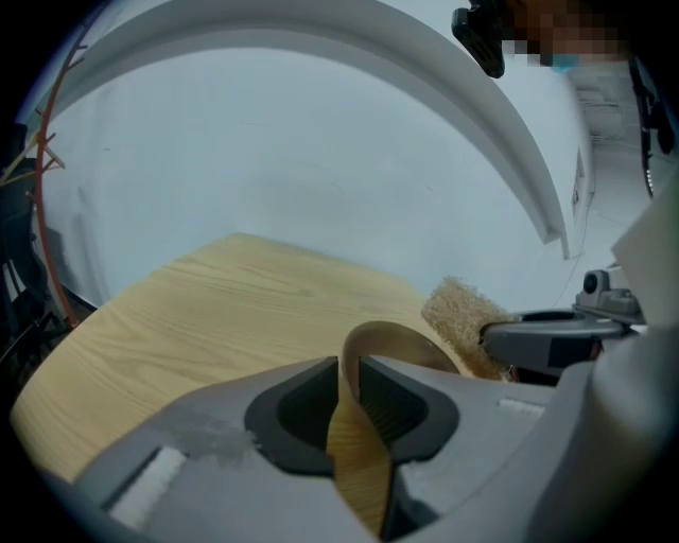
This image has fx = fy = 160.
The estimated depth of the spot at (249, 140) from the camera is 30.9 cm.
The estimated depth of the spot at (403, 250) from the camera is 53.0 cm.
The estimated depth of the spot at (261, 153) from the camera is 33.2 cm.
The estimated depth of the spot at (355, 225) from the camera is 46.6 cm.
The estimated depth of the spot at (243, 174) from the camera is 34.6 cm.
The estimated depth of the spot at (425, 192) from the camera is 45.4 cm.
